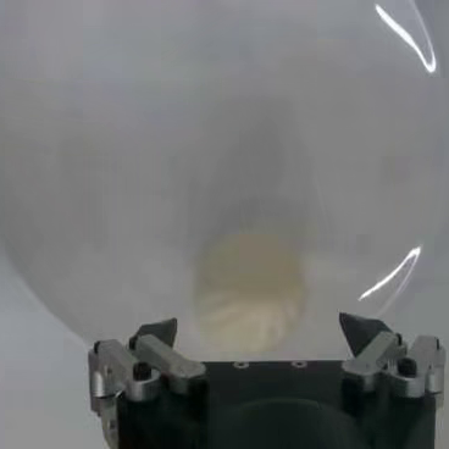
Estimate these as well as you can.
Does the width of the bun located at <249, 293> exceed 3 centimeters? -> Yes
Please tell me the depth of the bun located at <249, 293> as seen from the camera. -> About 28.8 centimeters.
